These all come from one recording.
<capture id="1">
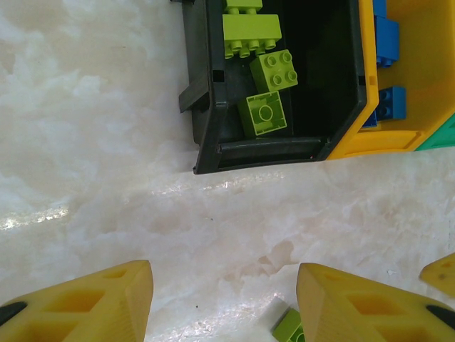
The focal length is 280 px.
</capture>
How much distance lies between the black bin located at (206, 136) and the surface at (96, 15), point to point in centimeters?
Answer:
12.9
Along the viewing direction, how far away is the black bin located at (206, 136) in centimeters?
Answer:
17.7
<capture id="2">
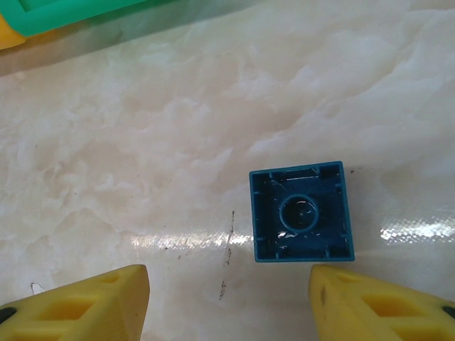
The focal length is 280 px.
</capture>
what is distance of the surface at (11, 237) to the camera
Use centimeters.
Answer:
17.3
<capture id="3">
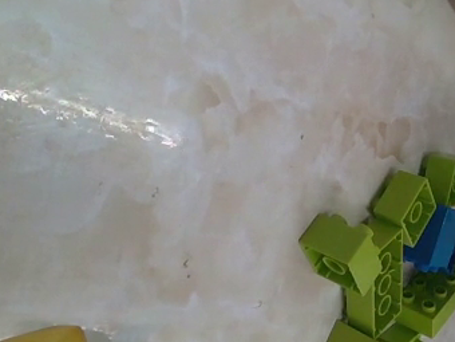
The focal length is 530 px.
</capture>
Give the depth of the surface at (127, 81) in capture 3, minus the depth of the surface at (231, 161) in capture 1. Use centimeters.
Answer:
-3.5
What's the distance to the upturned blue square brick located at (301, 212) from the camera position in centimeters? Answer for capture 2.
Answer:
10.0
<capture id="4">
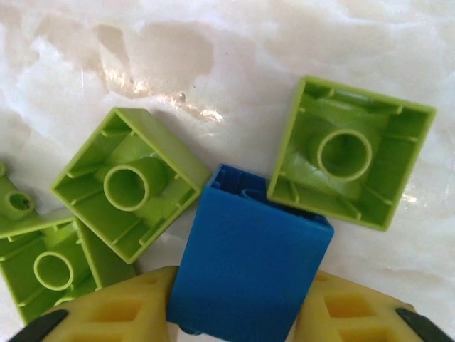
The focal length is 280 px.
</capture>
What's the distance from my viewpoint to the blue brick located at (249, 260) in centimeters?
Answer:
6.8
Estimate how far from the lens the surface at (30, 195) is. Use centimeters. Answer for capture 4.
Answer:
10.6
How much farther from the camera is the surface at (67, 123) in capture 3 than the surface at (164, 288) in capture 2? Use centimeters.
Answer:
3.5
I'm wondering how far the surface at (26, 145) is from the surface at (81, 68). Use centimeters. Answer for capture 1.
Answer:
6.6
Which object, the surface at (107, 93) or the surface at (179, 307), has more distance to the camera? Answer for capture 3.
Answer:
surface at (179, 307)
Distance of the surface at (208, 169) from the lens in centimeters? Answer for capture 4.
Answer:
9.5
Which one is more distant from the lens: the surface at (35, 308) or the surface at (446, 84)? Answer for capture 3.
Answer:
surface at (446, 84)
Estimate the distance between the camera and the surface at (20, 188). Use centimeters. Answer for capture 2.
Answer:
17.7
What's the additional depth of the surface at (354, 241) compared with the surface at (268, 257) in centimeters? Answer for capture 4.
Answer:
2.8
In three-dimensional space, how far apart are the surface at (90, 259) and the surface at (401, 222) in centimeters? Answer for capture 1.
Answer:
33.9
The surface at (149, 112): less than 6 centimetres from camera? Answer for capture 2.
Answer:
Nope
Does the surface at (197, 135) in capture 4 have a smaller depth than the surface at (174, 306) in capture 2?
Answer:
Yep
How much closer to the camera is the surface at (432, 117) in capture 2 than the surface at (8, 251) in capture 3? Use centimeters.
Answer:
6.0
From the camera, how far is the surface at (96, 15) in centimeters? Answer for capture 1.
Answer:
20.5
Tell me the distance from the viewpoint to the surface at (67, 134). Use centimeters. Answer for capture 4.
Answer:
9.9
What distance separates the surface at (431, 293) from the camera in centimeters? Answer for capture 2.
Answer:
9.5
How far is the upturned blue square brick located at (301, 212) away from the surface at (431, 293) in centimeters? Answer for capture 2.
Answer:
5.2
